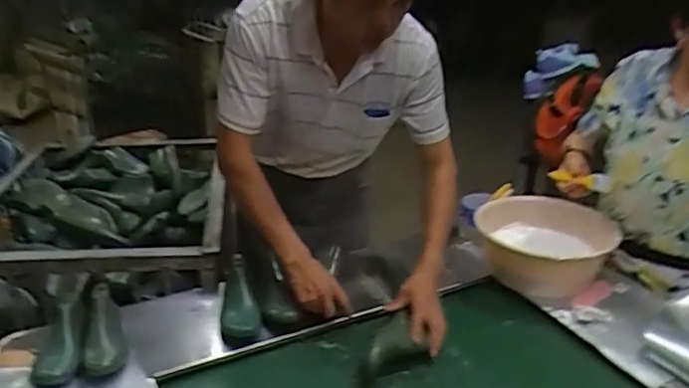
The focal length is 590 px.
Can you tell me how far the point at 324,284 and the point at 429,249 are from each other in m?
0.226

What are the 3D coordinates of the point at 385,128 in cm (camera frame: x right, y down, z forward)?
(9.7, -15.4, 139.9)

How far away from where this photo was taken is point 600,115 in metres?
1.543

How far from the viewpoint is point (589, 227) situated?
1.469m

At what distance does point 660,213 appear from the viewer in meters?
1.379

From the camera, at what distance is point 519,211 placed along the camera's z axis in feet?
5.033

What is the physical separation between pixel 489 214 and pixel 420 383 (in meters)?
0.588

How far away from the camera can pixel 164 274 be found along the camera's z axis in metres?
1.279

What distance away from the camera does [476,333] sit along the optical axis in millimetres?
1215

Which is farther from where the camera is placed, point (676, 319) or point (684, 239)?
point (684, 239)

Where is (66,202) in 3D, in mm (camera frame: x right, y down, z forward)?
(-681, 21, 1455)

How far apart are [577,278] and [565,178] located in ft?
0.760

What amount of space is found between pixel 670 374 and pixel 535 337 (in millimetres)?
247

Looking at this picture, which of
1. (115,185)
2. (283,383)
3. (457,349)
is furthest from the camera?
(115,185)

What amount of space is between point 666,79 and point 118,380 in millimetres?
1360

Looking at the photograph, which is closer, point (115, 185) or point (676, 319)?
point (676, 319)

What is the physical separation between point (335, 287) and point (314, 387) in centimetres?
23.4

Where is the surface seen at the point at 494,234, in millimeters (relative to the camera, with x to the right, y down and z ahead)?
(383, 103, 1520)

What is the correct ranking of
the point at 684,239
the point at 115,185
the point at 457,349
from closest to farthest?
the point at 457,349 → the point at 684,239 → the point at 115,185

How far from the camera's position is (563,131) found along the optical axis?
1.905 metres

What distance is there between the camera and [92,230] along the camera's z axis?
138.8cm

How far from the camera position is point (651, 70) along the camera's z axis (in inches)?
58.18
